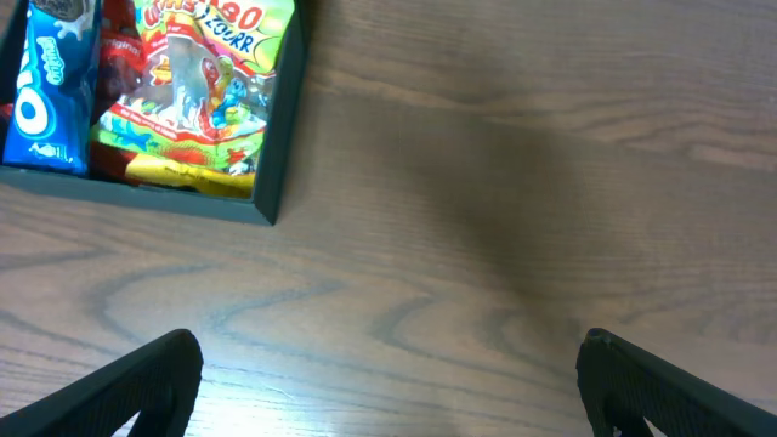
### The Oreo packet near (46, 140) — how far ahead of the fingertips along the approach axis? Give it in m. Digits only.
0.186

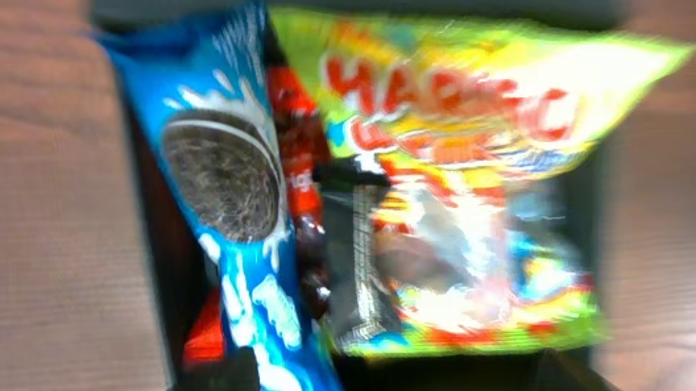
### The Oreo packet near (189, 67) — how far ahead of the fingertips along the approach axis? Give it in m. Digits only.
0.060

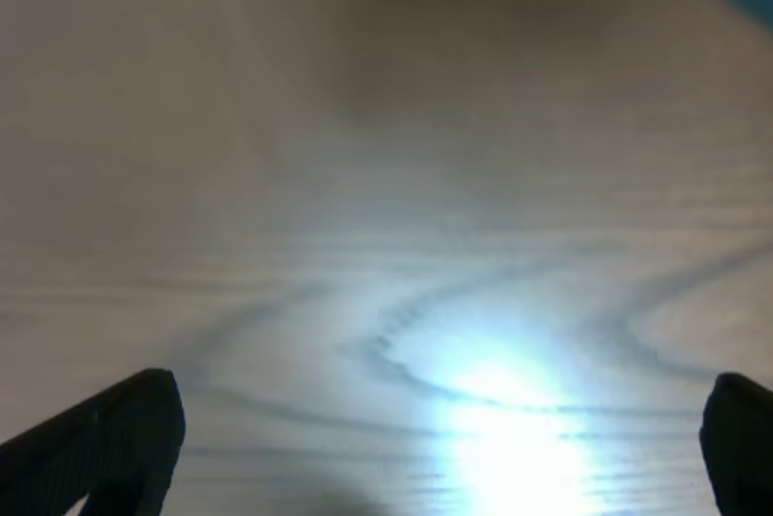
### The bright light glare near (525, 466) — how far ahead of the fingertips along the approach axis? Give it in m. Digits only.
0.116

